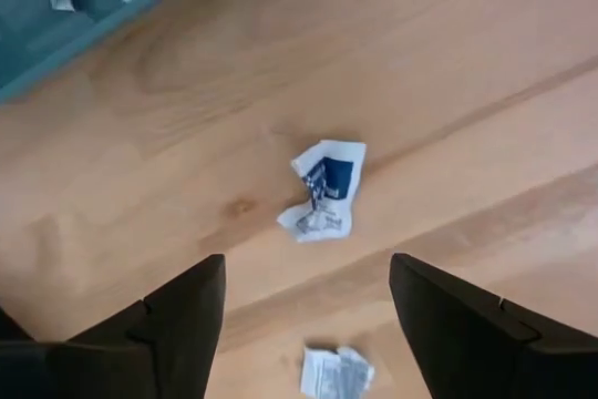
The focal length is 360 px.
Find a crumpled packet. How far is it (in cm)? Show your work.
Location: (323, 204)
Edge pixels: (311, 241), (330, 139)
Apparent span = sqrt((330 - 311)**2 + (241 - 139)**2) = 104 px
Real span ~ 5.0 cm
Depth = focal length * real span / apparent span = 360 * 5.0 / 104 = 17.3 cm
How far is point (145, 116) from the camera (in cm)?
15.6
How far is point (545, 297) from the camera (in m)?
0.189
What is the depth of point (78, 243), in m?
0.185
